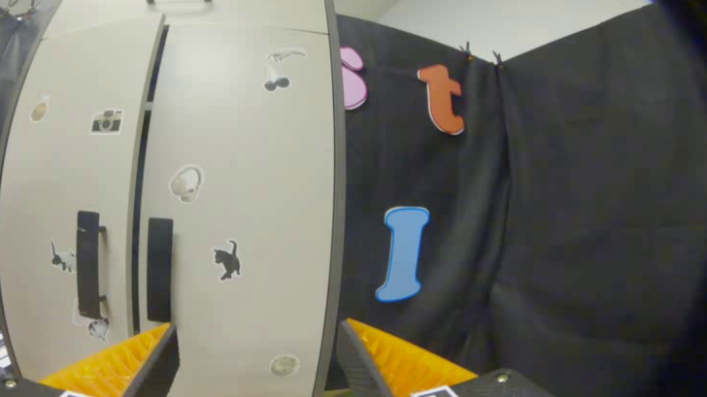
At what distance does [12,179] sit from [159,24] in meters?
0.373

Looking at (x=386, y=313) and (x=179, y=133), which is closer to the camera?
(x=179, y=133)

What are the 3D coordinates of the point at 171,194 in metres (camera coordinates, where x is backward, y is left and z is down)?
(-0.355, 0.235, -0.006)

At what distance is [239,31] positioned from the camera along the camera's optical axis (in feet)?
1.374

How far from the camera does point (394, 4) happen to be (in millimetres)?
2054

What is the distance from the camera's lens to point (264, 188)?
1.335 feet

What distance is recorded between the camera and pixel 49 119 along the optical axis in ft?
0.919

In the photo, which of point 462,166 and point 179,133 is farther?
point 462,166

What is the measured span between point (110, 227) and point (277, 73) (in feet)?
1.160

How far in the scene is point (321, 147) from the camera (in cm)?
44.5

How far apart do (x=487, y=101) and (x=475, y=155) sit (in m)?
0.290

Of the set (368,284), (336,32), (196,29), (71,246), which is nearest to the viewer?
(71,246)

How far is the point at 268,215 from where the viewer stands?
406 millimetres

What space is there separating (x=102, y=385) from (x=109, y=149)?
383 millimetres

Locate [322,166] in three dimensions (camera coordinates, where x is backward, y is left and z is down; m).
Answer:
(-0.443, 0.043, -0.052)

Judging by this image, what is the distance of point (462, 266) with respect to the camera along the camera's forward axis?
1.034 m

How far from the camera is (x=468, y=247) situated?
104.5 cm

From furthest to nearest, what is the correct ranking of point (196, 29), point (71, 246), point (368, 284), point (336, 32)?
point (368, 284), point (336, 32), point (196, 29), point (71, 246)

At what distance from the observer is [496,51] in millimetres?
1266

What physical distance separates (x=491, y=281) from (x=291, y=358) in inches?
37.34

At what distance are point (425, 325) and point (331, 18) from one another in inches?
40.36

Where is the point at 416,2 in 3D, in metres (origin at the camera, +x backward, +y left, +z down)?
(-1.810, -0.585, -1.543)
